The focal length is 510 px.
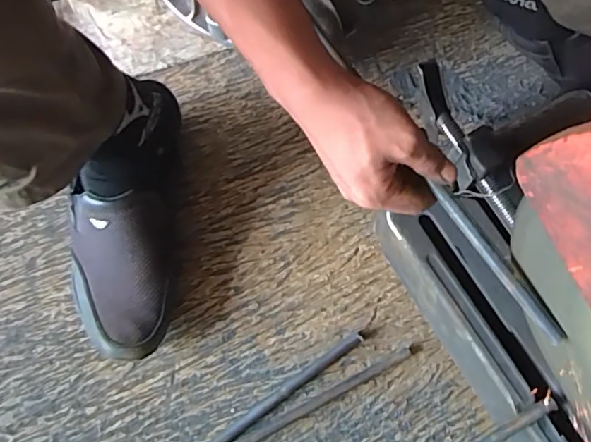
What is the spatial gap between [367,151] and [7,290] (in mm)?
430

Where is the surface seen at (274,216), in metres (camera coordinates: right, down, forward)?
(-0.022, -0.004, 0.565)

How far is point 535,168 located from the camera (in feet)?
0.80

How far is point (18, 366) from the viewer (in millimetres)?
536

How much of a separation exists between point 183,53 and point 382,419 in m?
0.46

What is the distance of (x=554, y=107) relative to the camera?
1.633ft

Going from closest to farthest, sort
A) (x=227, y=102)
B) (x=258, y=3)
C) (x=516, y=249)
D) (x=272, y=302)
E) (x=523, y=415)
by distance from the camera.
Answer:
(x=258, y=3) < (x=516, y=249) < (x=523, y=415) < (x=272, y=302) < (x=227, y=102)

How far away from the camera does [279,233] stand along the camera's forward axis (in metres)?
0.56

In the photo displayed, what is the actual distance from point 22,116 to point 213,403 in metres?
0.32

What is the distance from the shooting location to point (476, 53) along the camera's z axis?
59.5 centimetres

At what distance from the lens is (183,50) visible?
615 mm

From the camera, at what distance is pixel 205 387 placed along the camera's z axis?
0.53 meters

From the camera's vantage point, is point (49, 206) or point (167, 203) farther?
point (49, 206)

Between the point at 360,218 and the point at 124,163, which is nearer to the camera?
the point at 124,163

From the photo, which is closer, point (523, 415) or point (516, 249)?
point (516, 249)

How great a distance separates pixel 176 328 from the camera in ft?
1.76

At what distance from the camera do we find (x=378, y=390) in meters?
0.52

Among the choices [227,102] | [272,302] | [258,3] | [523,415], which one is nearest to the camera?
[258,3]

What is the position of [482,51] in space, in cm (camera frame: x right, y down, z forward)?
(22.0, -19.8, 59.5)

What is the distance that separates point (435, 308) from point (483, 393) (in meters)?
0.10

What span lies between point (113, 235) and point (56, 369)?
0.16 m

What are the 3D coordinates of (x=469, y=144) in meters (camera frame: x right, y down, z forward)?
(0.149, -0.066, 0.432)

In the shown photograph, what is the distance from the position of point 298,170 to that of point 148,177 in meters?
0.17
